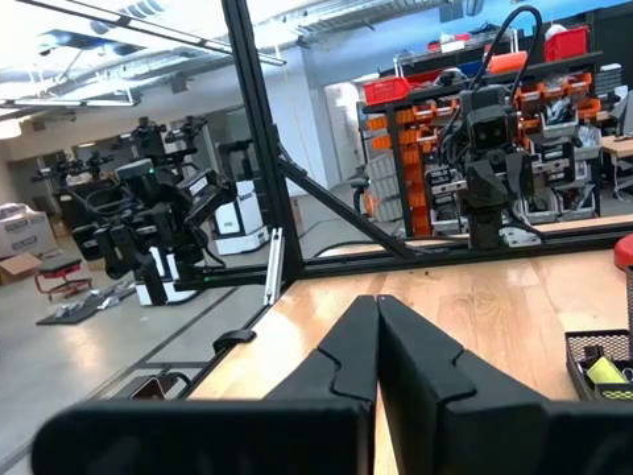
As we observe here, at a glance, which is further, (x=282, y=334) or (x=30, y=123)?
(x=30, y=123)

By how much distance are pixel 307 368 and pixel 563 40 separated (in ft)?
7.47

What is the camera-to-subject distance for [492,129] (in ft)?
1.80

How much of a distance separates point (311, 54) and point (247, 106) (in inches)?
172.70

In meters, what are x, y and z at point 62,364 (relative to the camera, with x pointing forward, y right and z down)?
(2.634, -1.539, 0.773)

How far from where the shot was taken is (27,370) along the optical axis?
2673mm

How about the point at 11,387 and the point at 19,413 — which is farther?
the point at 11,387

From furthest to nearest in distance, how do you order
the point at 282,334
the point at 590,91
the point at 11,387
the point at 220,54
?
the point at 220,54 > the point at 11,387 > the point at 590,91 > the point at 282,334

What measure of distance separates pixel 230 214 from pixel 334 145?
5.658ft

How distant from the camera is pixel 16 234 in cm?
456.5

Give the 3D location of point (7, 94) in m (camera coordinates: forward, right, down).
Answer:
(4.630, -3.280, -1.520)

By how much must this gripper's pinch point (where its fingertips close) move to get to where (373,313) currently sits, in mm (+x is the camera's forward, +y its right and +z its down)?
(-18, -2, -3)

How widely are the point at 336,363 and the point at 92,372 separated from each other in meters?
2.80

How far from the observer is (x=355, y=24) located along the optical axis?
14.956ft

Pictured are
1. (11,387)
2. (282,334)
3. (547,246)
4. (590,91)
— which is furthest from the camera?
(11,387)

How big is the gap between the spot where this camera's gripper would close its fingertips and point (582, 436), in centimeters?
7.6

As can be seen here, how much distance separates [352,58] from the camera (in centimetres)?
467.1

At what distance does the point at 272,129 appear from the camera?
751mm

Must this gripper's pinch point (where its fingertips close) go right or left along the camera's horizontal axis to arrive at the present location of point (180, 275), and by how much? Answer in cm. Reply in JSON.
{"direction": "left", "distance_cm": 28.8}

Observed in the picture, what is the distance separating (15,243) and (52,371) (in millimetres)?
2652

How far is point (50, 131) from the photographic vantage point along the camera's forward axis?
480.5 centimetres

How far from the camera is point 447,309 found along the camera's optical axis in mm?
567

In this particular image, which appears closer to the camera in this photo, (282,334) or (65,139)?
(282,334)

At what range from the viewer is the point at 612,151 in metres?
1.90

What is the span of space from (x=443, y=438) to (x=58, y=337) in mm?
3605

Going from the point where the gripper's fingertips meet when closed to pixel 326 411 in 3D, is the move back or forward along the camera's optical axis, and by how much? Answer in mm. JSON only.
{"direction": "back", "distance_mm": 73}

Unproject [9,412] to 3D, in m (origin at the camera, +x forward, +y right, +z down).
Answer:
(2.229, -1.569, 0.896)
